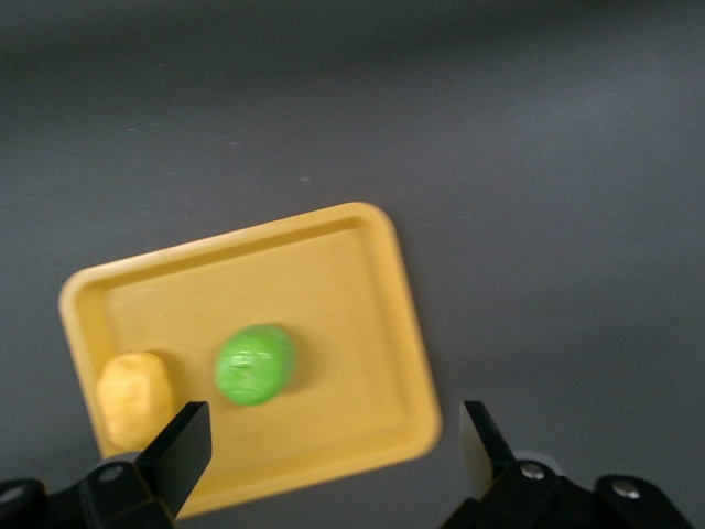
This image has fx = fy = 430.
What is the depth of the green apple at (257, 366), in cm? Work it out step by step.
Real size ≈ 6.5 cm
Edge pixels: (229, 338), (280, 389)
Size in the image = √((280 - 229)² + (389 - 338)²) = 72 px
Distance from the camera = focal length × real size / size in the image = 430 × 6.5 / 72 = 38.8 cm
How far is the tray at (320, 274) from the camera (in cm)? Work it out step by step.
Real size ≈ 26.3 cm
Edge pixels: (218, 236), (283, 490)
Size in the image = √((283 - 218)² + (490 - 236)²) = 262 px
Distance from the camera = focal length × real size / size in the image = 430 × 26.3 / 262 = 43.2 cm
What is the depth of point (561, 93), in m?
0.444
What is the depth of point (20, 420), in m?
0.436
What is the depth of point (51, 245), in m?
0.431
